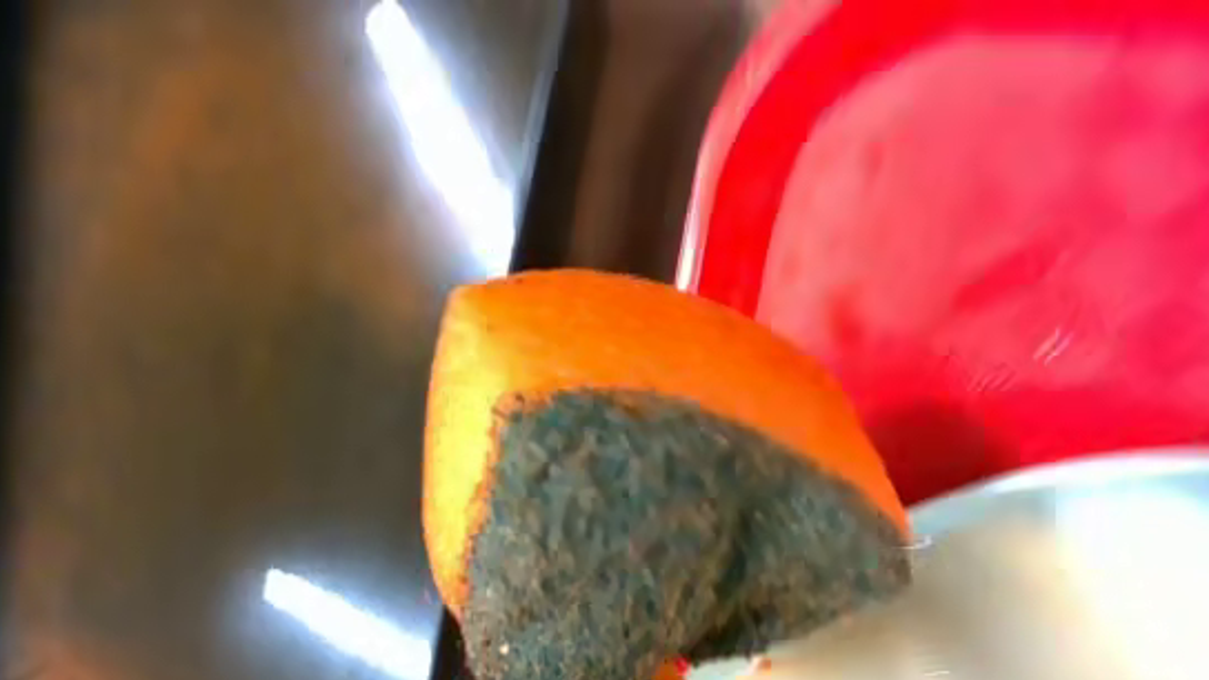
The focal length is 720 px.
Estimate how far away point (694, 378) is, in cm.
7.2
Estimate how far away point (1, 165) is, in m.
0.21
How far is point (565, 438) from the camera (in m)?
0.06
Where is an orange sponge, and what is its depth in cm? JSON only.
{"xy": [623, 501], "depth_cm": 6.4}
